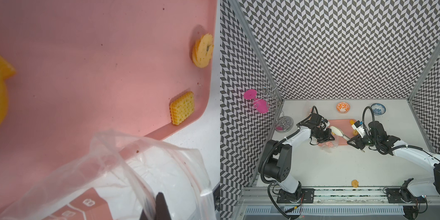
What's the distance from my viewpoint to the surface at [204, 11] (metres)? Answer in a sentence.
Answer:
It's 0.175 metres away.
Between the surface at [197, 58] and the surface at [52, 24], which is further from where the shot was taken? Answer in a sentence.
Answer:
The surface at [197, 58] is more distant.
Please compute the straight-line distance between the surface at [52, 24] and the surface at [13, 32]. (in metres) Tell me briefly.
Answer:
About 0.022 metres, straight-line.
which is nearer, the surface at [162, 57] or the surface at [189, 117]
Answer in a sentence.
Answer:
The surface at [162, 57] sits closer.
Checking: how far is the surface at [170, 100] from the surface at [204, 11] (metres)? Tell me briefly.
Answer:
Approximately 0.127 metres.
